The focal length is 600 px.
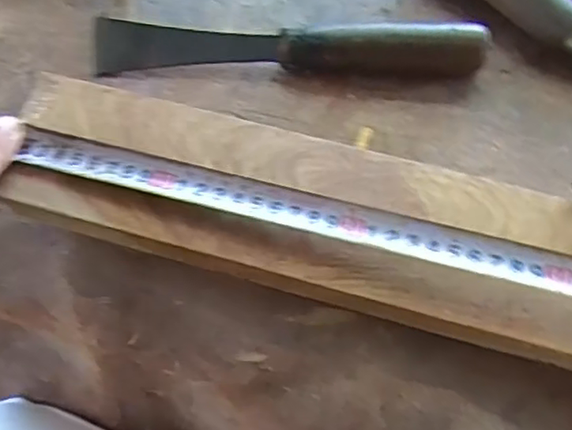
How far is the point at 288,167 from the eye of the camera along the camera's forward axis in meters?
0.319

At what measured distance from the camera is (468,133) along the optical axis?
362mm

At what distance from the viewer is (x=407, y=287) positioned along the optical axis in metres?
0.294

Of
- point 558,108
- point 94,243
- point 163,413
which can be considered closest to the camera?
point 94,243

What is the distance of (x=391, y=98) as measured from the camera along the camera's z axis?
0.369 metres

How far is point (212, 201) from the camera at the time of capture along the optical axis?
0.307m

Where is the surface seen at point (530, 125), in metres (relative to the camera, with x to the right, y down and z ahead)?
(0.149, -0.055, 0.366)

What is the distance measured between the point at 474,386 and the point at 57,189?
0.245m

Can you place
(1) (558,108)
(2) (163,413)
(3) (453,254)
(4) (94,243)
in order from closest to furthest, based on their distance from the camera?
1. (3) (453,254)
2. (4) (94,243)
3. (1) (558,108)
4. (2) (163,413)

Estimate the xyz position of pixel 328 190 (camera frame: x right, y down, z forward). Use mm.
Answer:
(22, -13, 313)

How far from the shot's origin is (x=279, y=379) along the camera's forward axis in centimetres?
35.7

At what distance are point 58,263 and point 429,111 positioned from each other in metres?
0.237

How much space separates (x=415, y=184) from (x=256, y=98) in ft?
0.376

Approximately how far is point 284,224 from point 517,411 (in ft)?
0.527

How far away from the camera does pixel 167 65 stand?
1.247ft

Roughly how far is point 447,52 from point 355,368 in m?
0.194

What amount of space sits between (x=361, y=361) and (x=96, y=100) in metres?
0.208

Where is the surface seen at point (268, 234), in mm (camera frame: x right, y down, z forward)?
(-9, 10, 306)

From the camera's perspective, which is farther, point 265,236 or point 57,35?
point 57,35

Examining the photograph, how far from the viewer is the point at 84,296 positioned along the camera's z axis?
1.160 feet

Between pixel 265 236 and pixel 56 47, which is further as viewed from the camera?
pixel 56 47

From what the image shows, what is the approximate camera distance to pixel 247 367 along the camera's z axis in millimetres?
356
